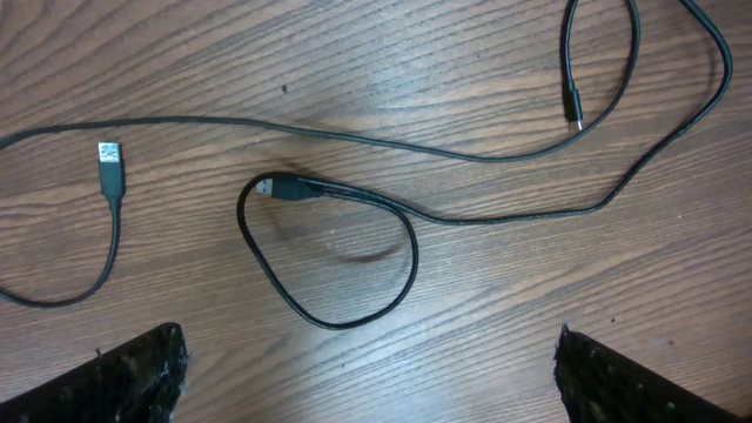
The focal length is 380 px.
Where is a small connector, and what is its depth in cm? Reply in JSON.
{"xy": [111, 163], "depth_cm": 26.7}
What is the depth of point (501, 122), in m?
0.287
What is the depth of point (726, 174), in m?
0.311
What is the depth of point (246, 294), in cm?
30.7
